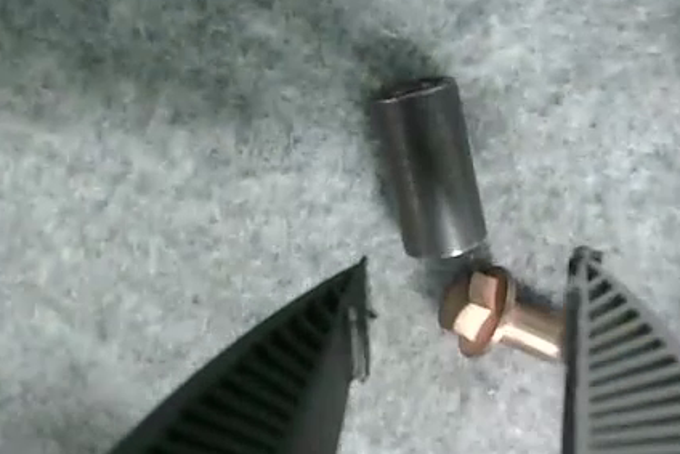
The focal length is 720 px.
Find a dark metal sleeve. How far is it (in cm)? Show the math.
Location: (419, 116)
Opposite edges: (386, 179), (471, 160)
Span in pixels = sqrt((471 - 386)**2 + (179 - 160)**2) = 87 px
Real span ~ 1.7 cm
Depth = focal length * real span / span in pixels = 720 * 1.7 / 87 = 14.1 cm
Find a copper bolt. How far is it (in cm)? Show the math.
Location: (483, 310)
Opposite edges: (500, 342), (505, 269)
Span in pixels = sqrt((505 - 500)**2 + (342 - 269)**2) = 73 px
Real span ~ 1.5 cm
Depth = focal length * real span / span in pixels = 720 * 1.5 / 73 = 14.8 cm
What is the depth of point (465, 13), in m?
0.146
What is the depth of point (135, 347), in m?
0.159
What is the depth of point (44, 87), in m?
0.146
